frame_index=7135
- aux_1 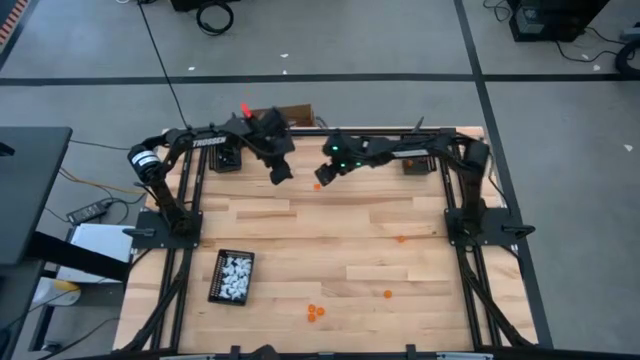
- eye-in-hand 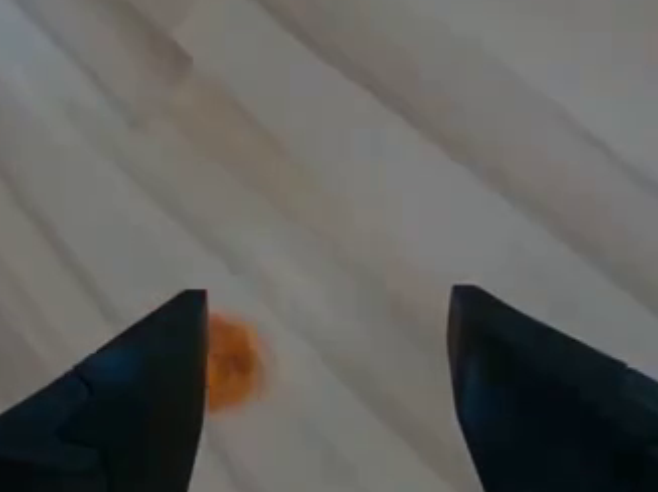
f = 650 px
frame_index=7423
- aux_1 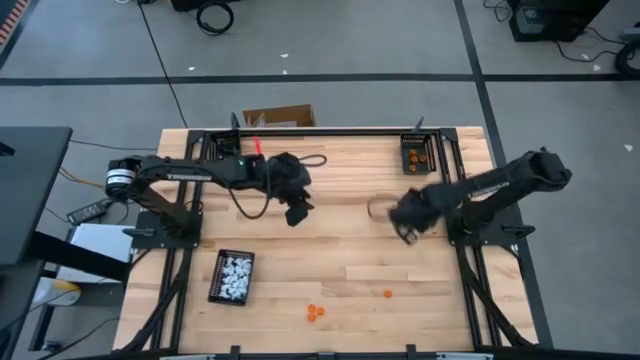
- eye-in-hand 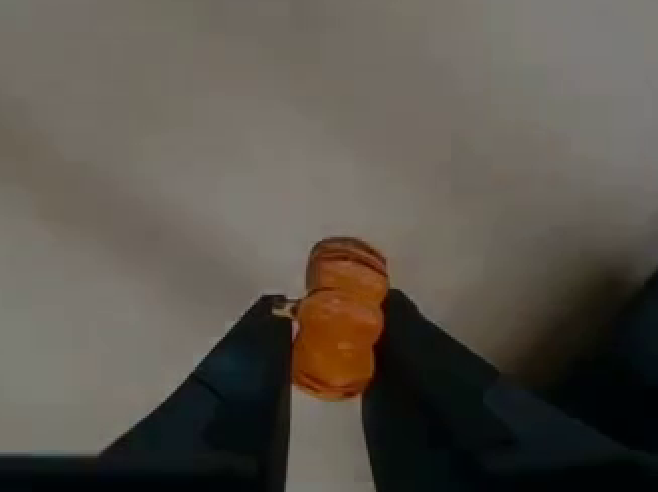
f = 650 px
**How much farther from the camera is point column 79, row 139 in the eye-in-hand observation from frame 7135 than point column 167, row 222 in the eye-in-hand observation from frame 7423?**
2.7 centimeters

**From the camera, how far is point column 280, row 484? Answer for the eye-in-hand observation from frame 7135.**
Roughly 16.4 centimeters

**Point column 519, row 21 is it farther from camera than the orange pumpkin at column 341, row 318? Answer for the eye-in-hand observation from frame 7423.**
Yes

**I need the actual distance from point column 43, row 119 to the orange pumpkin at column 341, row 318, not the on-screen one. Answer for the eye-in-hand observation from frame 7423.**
Roughly 9.8 centimeters

